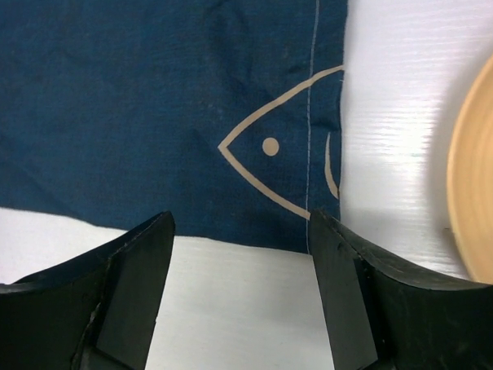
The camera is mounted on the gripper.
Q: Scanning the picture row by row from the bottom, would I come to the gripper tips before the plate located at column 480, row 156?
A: Yes.
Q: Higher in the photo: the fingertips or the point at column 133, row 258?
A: The fingertips.
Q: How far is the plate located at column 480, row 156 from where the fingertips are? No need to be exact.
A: About 13 centimeters.
